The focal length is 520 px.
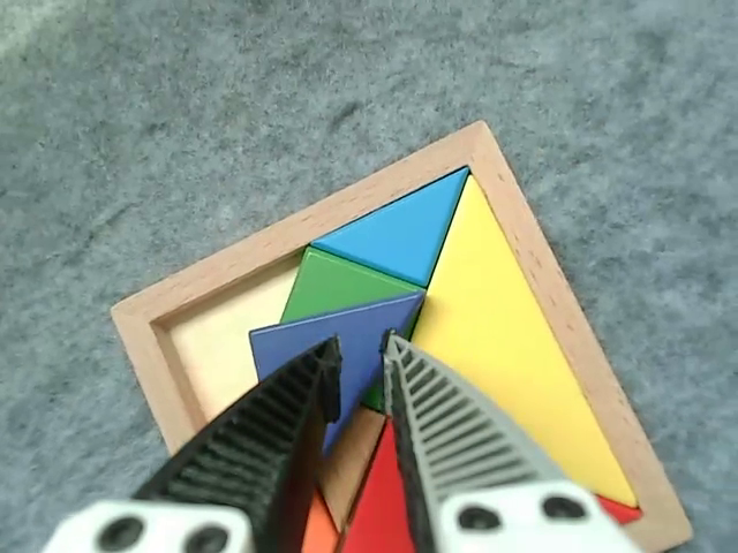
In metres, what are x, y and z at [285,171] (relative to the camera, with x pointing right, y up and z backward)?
(-0.025, 0.032, -0.157)

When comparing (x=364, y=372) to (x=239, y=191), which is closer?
(x=364, y=372)

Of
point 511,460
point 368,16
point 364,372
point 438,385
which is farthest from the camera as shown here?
point 368,16

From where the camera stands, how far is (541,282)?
13.7cm

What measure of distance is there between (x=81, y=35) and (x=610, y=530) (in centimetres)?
19.5

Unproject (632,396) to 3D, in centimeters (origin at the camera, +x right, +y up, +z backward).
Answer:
(7.1, -3.3, -14.1)

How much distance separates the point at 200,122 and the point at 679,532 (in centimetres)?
17.4

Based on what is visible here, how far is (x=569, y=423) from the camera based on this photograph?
13.4cm

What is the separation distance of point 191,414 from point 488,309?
0.291 ft

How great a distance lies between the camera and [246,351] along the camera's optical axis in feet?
0.51

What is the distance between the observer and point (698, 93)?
0.465ft

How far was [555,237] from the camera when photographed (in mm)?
146

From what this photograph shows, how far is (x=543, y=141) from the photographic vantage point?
147 millimetres

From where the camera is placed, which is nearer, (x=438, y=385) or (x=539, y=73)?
(x=438, y=385)

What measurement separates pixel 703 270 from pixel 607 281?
25 millimetres

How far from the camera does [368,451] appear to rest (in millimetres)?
140

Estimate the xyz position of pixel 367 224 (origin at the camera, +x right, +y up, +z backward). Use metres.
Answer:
(0.000, 0.014, -0.143)

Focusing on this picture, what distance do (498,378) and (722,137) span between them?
3.50 inches

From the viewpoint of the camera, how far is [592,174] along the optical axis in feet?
0.48

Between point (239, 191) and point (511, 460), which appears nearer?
point (511, 460)

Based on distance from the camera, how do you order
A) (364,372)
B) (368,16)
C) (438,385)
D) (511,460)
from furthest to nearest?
1. (368,16)
2. (364,372)
3. (438,385)
4. (511,460)

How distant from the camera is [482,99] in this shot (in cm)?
15.0

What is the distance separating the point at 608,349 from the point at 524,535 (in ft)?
0.28
